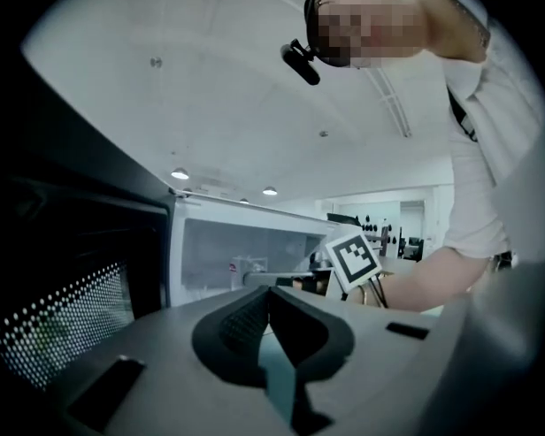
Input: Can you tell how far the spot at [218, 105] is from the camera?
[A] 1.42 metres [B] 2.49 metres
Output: [B]
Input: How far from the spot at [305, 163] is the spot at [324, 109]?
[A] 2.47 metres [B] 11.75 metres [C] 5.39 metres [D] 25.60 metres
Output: [A]
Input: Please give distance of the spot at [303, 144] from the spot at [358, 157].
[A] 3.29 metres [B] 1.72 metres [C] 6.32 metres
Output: [B]
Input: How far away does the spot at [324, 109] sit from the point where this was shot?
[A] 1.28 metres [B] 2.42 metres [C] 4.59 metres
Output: [B]
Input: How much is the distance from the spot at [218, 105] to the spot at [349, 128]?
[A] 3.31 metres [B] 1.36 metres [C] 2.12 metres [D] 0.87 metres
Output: [A]
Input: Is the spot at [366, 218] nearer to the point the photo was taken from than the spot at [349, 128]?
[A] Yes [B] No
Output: [B]
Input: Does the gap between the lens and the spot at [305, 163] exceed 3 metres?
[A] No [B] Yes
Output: [B]
